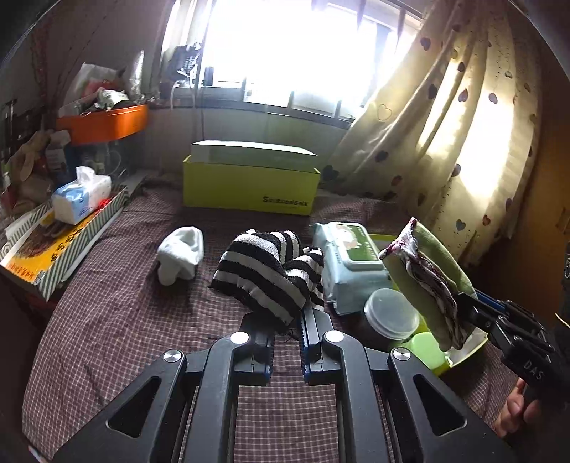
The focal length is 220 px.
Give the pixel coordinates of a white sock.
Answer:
[179, 252]

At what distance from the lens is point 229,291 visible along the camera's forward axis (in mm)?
94

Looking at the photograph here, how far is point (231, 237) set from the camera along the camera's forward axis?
0.37 meters

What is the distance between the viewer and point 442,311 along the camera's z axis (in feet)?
0.43

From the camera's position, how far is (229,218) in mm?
414

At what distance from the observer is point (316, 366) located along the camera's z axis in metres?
0.07

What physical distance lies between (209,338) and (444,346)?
9.27 inches

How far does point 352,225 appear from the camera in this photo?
1.121ft

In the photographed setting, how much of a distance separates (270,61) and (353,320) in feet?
2.19

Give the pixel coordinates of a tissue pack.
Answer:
(80,195)

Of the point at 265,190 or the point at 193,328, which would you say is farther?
the point at 265,190

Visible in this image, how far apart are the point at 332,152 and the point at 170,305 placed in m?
0.60

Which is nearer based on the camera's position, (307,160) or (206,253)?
(206,253)

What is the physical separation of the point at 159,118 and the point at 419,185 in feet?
2.98

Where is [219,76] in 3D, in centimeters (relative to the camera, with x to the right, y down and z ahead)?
(-19.1, -48.4, 49.8)

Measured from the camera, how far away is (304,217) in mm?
469

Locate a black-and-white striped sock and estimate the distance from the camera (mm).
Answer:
[264,271], 91 mm

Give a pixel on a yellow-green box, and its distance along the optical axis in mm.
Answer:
[250, 181], 415 mm

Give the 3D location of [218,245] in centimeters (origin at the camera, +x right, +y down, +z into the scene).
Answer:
(-10.6, 1.2, 34.6)

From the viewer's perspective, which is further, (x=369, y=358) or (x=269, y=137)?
(x=269, y=137)

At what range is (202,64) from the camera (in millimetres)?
461
